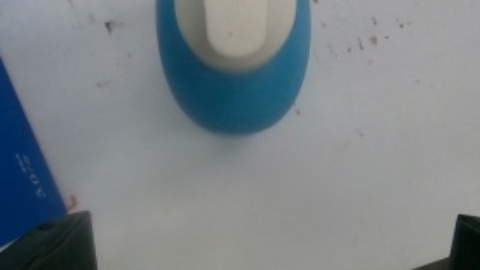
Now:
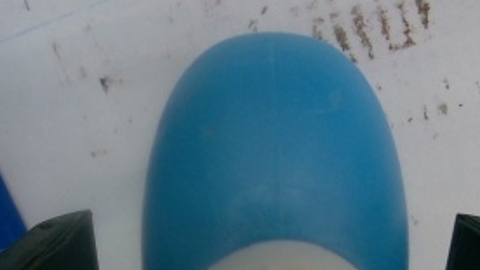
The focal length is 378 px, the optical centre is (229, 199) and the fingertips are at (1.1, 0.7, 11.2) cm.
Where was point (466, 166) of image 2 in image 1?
[396, 86]
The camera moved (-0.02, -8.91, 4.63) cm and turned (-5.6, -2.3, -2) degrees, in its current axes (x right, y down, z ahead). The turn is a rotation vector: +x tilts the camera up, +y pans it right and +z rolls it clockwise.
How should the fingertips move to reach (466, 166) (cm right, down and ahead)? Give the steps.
Same point in image 1: (396, 86)
Lens distortion: small
Corrected for the turn = (396, 86) rotated by (5.6, 2.3, 2) degrees = (425, 48)
Disparity in y = 48 - 166 = -118 px
Pixels from centre = 48 - 199 = -151 px
Depth = (focal length × move down - pixels from centre × move ahead) / disparity = (378 × (-8.91) - (-151) × 4.63) / (-118) = (-3367.98 - (-699.13)) / (-118) = -2668.85 / (-118) = 22.6 cm
Right of the camera = (x - centre x) × depth / focal length = (466 - 229) × 22.6 / 378 = 14.2 cm
Down from the camera = (y - centre y) × depth / focal length = (166 - 199) × 22.6 / 378 = -2.0 cm
Offset = (right, down, depth) - fingertips = (14.2, -2.0, 22.6) - (1.1, 0.7, 11.2) = (13.1, -2.7, 11.4) cm
Between the fingers? no
